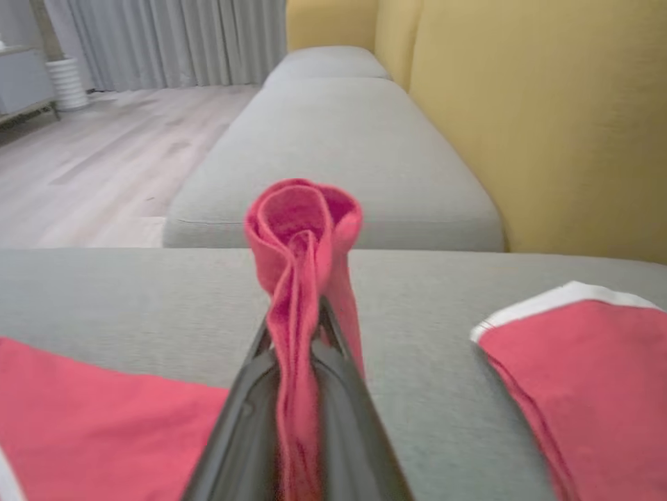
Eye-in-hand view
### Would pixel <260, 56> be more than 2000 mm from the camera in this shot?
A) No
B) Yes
B)

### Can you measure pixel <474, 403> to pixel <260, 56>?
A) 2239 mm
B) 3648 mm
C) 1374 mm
B)

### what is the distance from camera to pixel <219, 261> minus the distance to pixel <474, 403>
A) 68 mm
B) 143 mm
B)

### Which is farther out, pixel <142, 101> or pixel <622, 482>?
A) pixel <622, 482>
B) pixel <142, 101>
B)

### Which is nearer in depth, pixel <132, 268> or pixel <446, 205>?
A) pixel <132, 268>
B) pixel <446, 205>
A)

